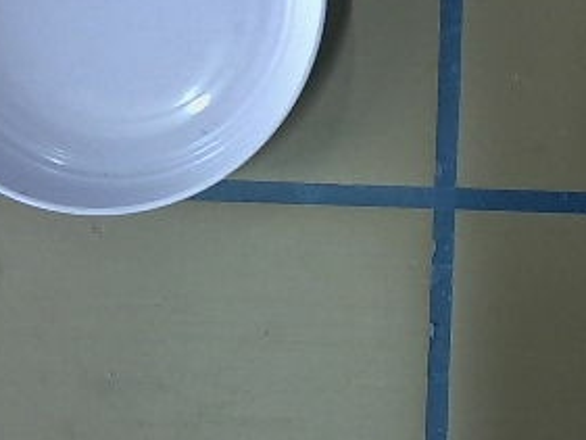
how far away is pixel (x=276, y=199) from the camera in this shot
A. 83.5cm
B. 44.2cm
B.
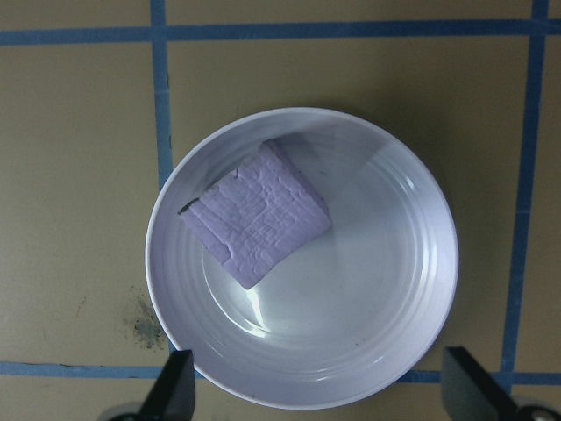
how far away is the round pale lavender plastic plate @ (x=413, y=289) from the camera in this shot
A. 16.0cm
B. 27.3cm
B.
